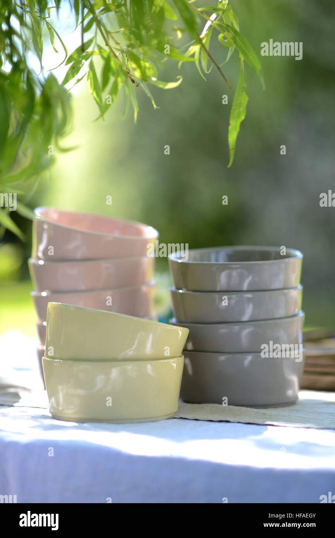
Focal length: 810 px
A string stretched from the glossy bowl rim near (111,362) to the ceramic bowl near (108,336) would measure 25 mm.
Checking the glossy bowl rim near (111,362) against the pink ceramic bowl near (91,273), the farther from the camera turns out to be the pink ceramic bowl.
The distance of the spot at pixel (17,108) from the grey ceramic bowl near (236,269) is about 292 mm.
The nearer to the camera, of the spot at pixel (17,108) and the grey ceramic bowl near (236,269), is the spot at pixel (17,108).
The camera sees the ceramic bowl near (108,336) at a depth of 778 mm.
